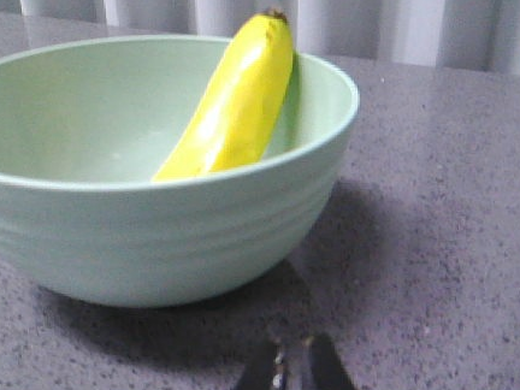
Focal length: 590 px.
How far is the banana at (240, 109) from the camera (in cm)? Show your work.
Physical span ≈ 4.1 cm
Opposite edges: (206, 90), (273, 128)
Apparent span = √((273 - 206)² + (128 - 90)²) = 77 px
Distance from the camera = focal length × physical span / apparent span = 590 × 4.1 / 77 = 31.4 cm
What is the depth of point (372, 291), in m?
0.30
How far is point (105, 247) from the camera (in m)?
0.21
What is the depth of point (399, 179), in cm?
40.8
